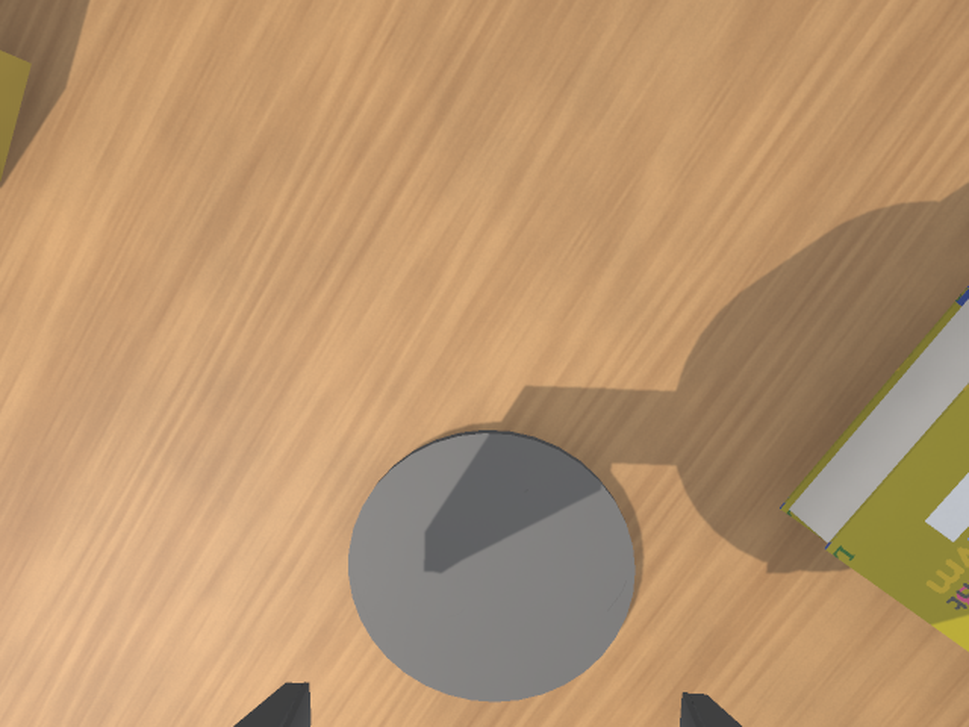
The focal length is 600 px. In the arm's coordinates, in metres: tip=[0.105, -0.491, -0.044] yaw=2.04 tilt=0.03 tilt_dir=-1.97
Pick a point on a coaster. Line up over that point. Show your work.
Coaster: pixel (491, 565)
Going straight down, the gripper lands at: (497, 622)
Error right in the image ≈ -0.002 m
Error up in the image ≈ 0.019 m
Image right, in the arm's axes = (cos(yaw), sin(yaw)) = (cos(2.04), sin(2.04)) = (-0.452, 0.892)
Image up, in the arm's axes = (-sin(yaw), cos(yaw)) = (-0.892, -0.452)
Move = error right × image right + error up × image up = -0.002 × (-0.452, 0.892) + 0.019 × (-0.892, -0.452) = (-0.016, -0.010) m
Goal = tip + move = (0.105, -0.491) + (-0.016, -0.010) = (0.089, -0.501) m
Length of the move = √((-0.016)² + (-0.010)²) = 0.019 m
Lined up before moving (within 0.02 m)? 0.019 < 0.02, so yes
